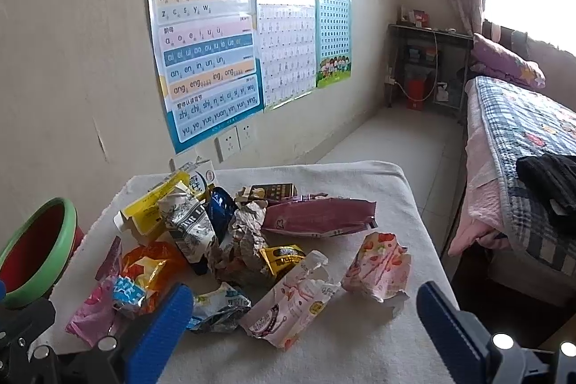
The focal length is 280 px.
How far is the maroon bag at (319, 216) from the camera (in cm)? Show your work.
True size ≈ 5.2 cm
Endpoints: (318, 238), (321, 195)
Size in the image = √((321 − 318)² + (238 − 195)²) = 43 px
Depth = focal length × true size / size in the image = 280 × 5.2 / 43 = 33.9 cm
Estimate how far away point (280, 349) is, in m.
0.238
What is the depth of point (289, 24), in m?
0.894
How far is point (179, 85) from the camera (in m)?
0.630
